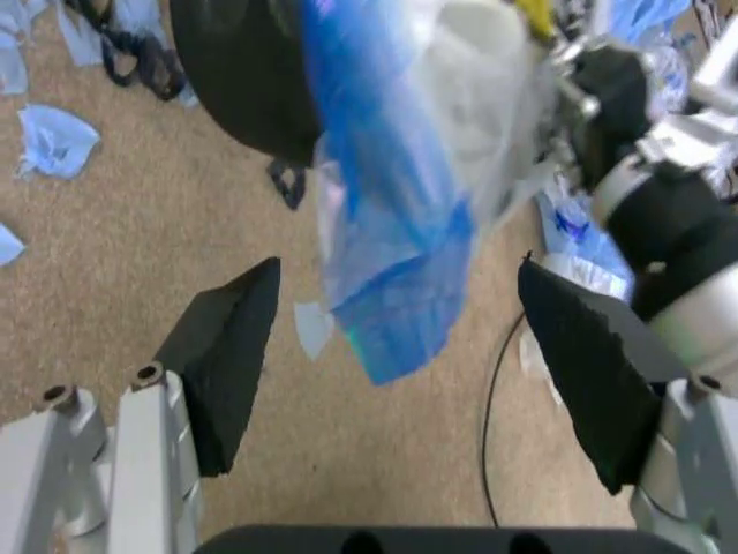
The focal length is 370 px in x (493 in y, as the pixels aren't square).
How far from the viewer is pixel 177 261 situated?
42.8 cm

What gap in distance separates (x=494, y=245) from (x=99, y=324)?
2.290 feet

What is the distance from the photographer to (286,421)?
465 mm

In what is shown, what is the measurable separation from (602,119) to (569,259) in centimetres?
76.2

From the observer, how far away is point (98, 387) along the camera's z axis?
364mm

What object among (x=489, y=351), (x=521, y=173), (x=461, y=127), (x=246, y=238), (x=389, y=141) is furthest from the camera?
(x=489, y=351)

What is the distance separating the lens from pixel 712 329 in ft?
0.591

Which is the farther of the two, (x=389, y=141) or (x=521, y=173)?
(x=521, y=173)

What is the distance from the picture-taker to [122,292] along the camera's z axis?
0.391m

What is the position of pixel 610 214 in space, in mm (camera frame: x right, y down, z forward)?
(140, -27, 213)

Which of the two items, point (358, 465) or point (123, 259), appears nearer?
point (123, 259)

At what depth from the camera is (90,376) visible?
1.186 feet

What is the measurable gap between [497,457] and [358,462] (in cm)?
29.9

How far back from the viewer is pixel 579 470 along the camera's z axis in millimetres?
810

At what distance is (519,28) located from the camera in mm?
184

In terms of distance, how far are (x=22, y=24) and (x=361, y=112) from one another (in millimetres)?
455

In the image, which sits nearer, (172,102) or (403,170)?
(403,170)

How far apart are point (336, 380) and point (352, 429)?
5.6 centimetres

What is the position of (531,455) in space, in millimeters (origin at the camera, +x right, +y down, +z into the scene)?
(322, 261, 725)

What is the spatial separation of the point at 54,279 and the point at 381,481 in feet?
1.381

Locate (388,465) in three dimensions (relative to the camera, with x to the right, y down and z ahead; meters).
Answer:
(0.032, 0.204, 0.538)

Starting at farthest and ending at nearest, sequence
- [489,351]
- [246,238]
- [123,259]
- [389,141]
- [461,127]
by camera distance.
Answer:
[489,351] > [246,238] > [123,259] > [461,127] > [389,141]

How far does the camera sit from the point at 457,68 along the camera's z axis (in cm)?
17.2
